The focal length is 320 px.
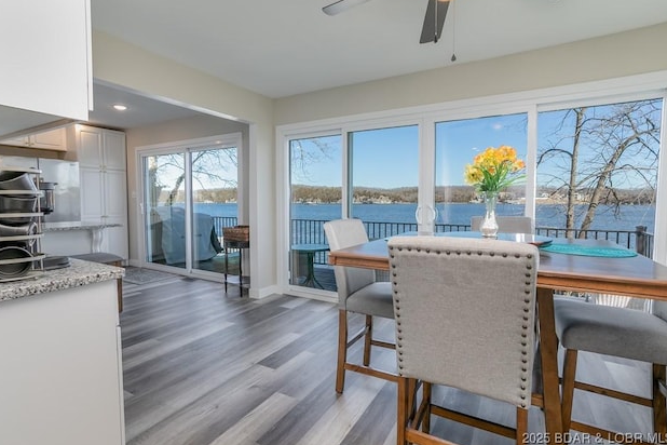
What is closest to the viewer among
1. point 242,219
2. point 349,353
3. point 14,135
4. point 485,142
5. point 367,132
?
point 14,135

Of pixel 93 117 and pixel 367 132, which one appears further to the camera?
pixel 93 117

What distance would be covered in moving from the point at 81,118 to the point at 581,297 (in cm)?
396

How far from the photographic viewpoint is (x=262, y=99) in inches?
159

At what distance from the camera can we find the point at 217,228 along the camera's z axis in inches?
204

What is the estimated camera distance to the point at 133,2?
6.98 feet

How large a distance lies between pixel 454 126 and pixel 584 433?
101 inches

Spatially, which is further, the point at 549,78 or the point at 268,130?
the point at 268,130

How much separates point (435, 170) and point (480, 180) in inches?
62.9

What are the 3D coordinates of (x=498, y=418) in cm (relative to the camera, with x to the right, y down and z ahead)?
(92, 110, 181)

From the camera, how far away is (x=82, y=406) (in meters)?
1.11

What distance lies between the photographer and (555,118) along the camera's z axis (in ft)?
9.70

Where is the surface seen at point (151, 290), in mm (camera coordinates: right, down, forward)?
(-2484, 920, 4378)

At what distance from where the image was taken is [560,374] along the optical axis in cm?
228

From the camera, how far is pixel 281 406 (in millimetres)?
1897

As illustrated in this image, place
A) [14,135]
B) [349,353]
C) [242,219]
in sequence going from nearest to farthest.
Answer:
1. [14,135]
2. [349,353]
3. [242,219]

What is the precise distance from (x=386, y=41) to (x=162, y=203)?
459cm

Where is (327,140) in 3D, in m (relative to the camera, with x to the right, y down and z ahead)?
(-0.08, -1.01, 3.98)

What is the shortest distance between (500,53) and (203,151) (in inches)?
163

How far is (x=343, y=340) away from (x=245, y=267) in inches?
117

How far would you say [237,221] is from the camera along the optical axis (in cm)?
482

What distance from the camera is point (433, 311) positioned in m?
1.21

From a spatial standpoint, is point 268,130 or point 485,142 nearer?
point 485,142
